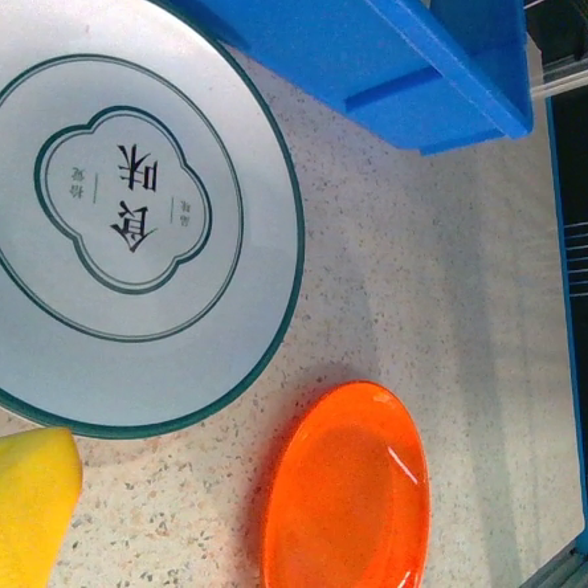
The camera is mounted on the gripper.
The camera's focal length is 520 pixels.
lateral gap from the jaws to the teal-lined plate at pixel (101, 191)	left: 9 centimetres
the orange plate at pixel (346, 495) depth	30 centimetres
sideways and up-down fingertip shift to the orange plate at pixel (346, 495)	right: 1 centimetre, then down: 18 centimetres
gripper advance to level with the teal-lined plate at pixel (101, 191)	12 centimetres
